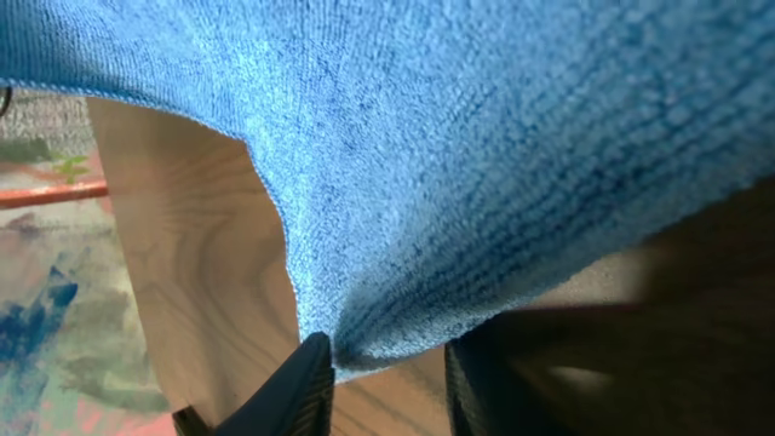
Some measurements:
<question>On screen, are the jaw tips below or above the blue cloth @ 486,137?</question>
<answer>below</answer>
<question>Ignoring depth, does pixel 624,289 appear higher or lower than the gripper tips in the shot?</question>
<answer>higher</answer>
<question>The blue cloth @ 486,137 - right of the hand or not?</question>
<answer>yes</answer>
